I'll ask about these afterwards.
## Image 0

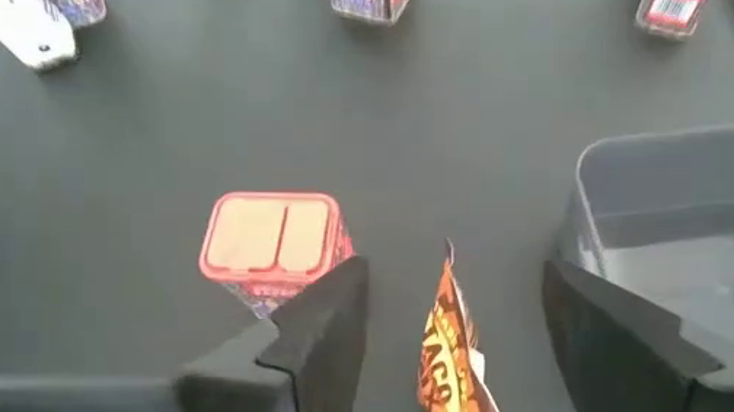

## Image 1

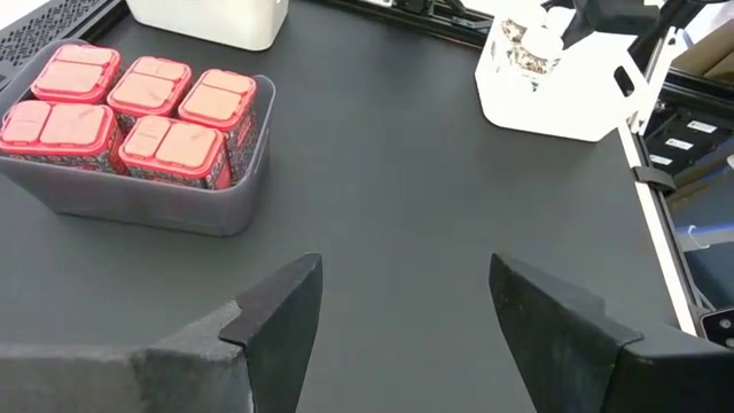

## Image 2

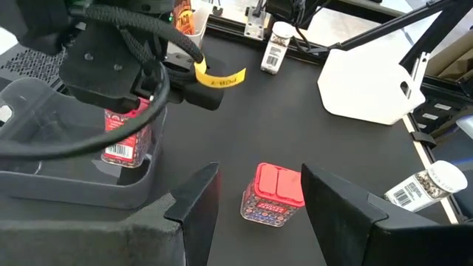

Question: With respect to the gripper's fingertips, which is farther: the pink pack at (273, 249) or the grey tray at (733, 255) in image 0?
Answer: The grey tray

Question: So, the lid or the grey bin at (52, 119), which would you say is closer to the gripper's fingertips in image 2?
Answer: The lid

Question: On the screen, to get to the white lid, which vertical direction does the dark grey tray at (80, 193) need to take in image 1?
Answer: Up

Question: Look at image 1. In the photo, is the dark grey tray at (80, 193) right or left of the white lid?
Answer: Left

